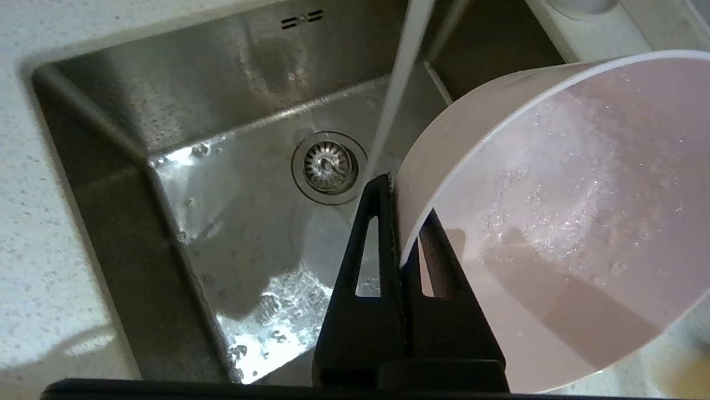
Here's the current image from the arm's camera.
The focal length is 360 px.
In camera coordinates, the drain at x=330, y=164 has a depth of 54.8 cm.
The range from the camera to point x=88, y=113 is 36.0 cm.
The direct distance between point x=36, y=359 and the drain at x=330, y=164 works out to 39.3 cm.
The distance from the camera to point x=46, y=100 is 29.5 cm.
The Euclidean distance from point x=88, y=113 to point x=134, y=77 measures 5.9 cm.
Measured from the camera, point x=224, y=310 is 47.7 cm away.
